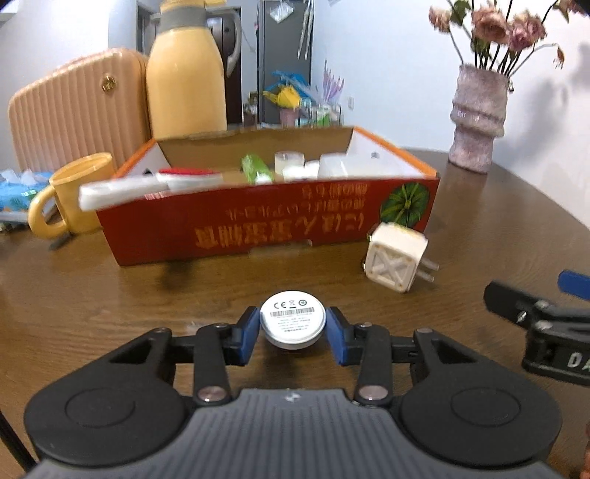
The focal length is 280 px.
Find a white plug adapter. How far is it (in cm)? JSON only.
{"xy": [396, 258], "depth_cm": 20.0}
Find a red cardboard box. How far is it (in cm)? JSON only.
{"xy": [258, 224], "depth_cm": 23.2}
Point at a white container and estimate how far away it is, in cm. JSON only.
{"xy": [335, 165], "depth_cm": 25.2}
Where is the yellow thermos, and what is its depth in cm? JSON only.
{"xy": [186, 74], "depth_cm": 34.6}
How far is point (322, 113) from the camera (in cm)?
178.0
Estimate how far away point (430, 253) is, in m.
0.258
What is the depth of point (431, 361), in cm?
7.1
